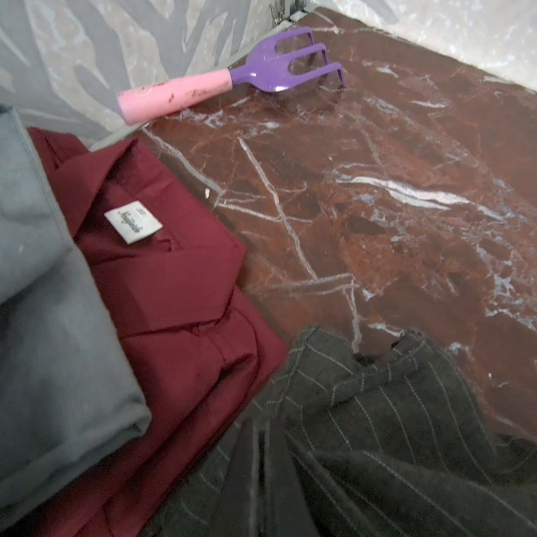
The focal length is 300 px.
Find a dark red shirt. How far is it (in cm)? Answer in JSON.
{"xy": [204, 351], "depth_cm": 14.7}
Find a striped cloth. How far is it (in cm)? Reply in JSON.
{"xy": [351, 403], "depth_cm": 14.1}
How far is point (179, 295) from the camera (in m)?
0.170
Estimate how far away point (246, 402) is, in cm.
15.1
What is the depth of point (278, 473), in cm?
7.0
